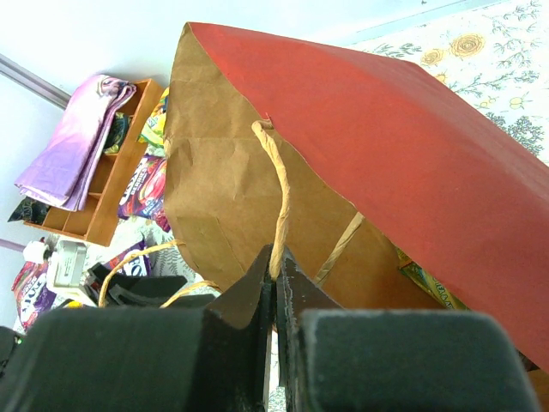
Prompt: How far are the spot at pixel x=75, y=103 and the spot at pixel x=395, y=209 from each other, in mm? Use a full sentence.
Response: Measured in 3D, the distance from the spot at pixel x=75, y=103 to the spot at pixel x=395, y=209 is 790 millimetres.

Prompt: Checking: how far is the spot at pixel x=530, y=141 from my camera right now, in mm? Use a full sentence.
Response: In camera coordinates, the spot at pixel x=530, y=141 has a depth of 348 millimetres.

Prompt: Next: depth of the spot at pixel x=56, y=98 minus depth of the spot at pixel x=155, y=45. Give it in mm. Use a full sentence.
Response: How much farther the spot at pixel x=56, y=98 is than the spot at pixel x=155, y=45 from the camera: 197 millimetres.

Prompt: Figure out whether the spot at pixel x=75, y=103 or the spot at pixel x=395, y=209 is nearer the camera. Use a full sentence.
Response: Between the spot at pixel x=75, y=103 and the spot at pixel x=395, y=209, the nearer to the camera turns out to be the spot at pixel x=395, y=209.

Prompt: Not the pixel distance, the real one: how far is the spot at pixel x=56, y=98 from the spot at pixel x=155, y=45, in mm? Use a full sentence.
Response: The straight-line distance between the spot at pixel x=56, y=98 and the spot at pixel x=155, y=45 is 377 millimetres.

